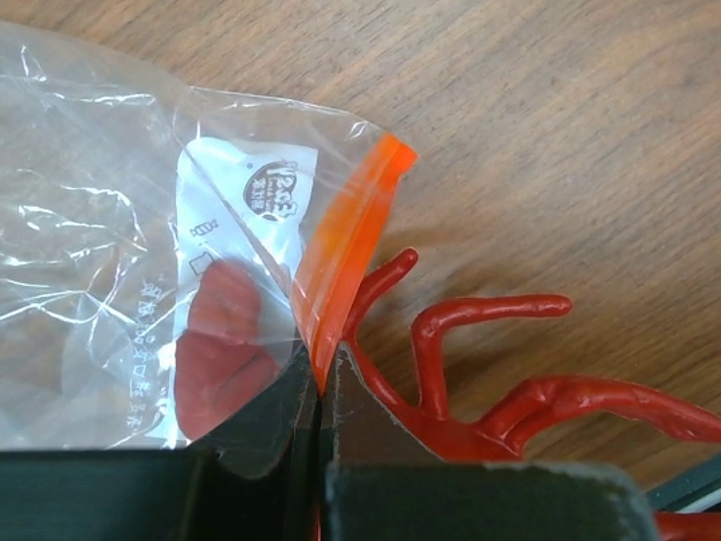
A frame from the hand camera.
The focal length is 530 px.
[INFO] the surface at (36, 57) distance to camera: 0.189 metres
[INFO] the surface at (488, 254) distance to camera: 0.223 metres
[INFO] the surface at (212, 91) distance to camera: 0.199 metres
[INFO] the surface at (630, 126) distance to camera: 0.211 metres
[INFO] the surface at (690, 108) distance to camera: 0.211 metres
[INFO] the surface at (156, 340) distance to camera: 0.209 metres
